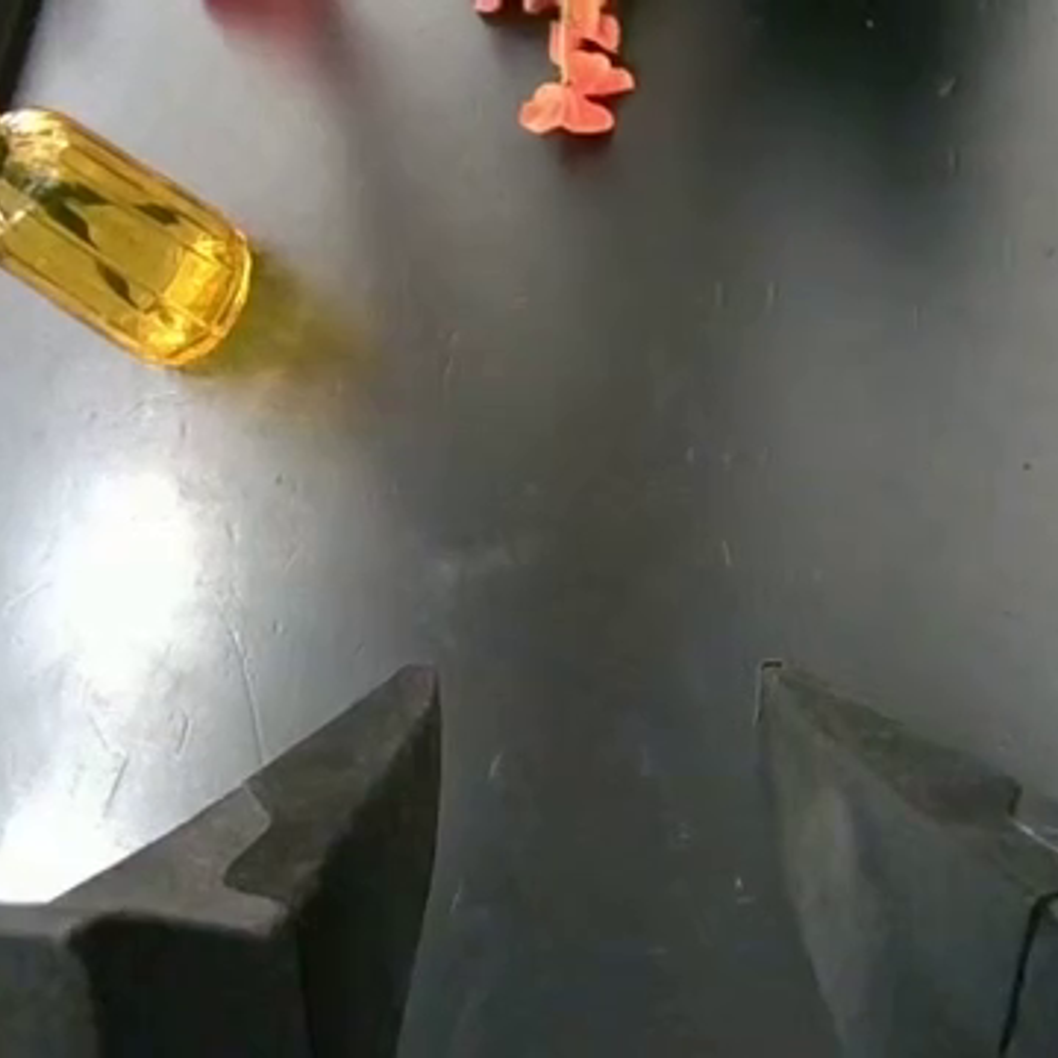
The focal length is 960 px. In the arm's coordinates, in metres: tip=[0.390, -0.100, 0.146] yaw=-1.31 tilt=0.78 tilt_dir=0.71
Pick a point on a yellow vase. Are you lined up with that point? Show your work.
Yellow vase: pixel (77, 218)
Going straight down, the gripper lands at: (797, 793)
Error right in the picture ≈ -0.203 m
Error up in the picture ≈ 0.188 m
Picture right, in the arm's axes = (cos(yaw), sin(yaw)) = (cos(-1.31), sin(-1.31)) = (0.258, -0.966)
Picture up, in the arm's axes = (-sin(yaw), cos(yaw)) = (0.966, 0.258)
Move = error right * picture right + error up * picture up = -0.203 * (0.258, -0.966) + 0.188 * (0.966, 0.258) = (0.129, 0.245) m
New position = tip + move = (0.390, -0.100) + (0.129, 0.245) = (0.519, 0.145) m
Length of the move = sqrt(0.129^2 + 0.245^2) = 0.277 m
Lined up (within 0.02 m)? 0.277 >= 0.02, so no
